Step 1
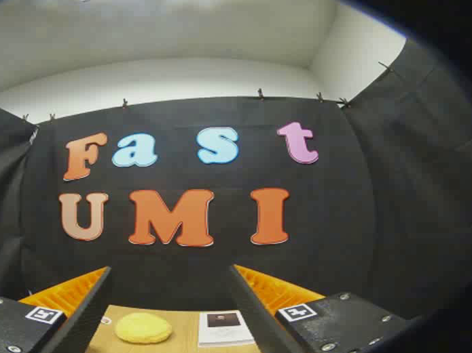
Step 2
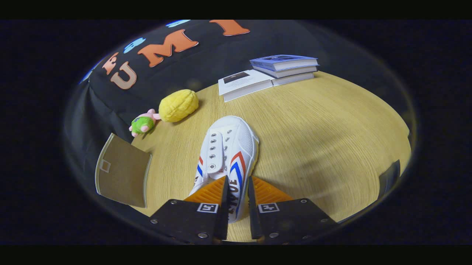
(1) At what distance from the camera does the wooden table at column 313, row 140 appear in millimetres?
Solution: The range from the camera to the wooden table at column 313, row 140 is 176 millimeters.
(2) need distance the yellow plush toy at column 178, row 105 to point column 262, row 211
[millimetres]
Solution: Going straight from the yellow plush toy at column 178, row 105 to point column 262, row 211 covers 367 millimeters.
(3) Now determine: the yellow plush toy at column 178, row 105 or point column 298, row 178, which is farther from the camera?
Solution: Between the yellow plush toy at column 178, row 105 and point column 298, row 178, the one lying at greater depth is the yellow plush toy at column 178, row 105.
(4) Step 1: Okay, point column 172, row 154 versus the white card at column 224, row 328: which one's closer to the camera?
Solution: Between point column 172, row 154 and the white card at column 224, row 328, the one closer to the camera is the white card at column 224, row 328.
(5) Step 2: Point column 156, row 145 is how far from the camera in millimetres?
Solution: The estimated depth of point column 156, row 145 from the camera is 367 millimeters.
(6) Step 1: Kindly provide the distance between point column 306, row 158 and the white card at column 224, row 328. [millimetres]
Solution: The straight-line distance between point column 306, row 158 and the white card at column 224, row 328 is 844 millimeters.
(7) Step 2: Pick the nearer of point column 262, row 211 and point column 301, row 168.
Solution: Weighing point column 262, row 211 against point column 301, row 168 for camera distance, the nearer is point column 262, row 211.
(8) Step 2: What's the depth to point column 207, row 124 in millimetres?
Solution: Seen from the camera, point column 207, row 124 lies at a depth of 311 millimeters.
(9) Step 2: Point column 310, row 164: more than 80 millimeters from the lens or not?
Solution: yes
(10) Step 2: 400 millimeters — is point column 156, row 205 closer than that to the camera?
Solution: yes
